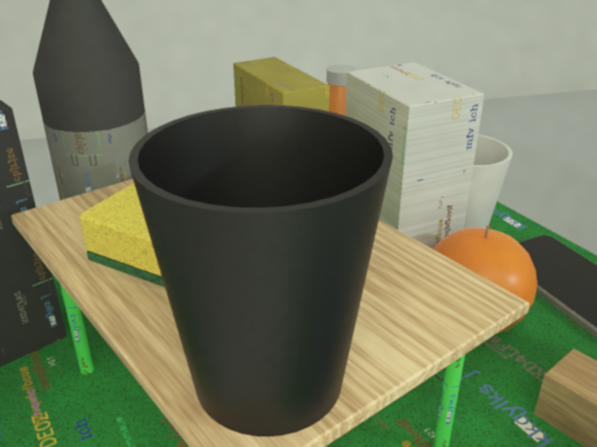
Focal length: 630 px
closest between the surface at (50,401) and the cup at pixel (263,264):
the cup at pixel (263,264)
the surface at (343,424) depth:
25.4 cm
the surface at (263,327) range from camera:
20.9 cm
the surface at (454,202) depth (from camera):
51.1 cm
distance camera to the surface at (494,218):
64.5 cm
the surface at (154,111) camera range:
320.0 cm
Distance (the surface at (509,107), the cup at pixel (263,264)):
358.9 cm
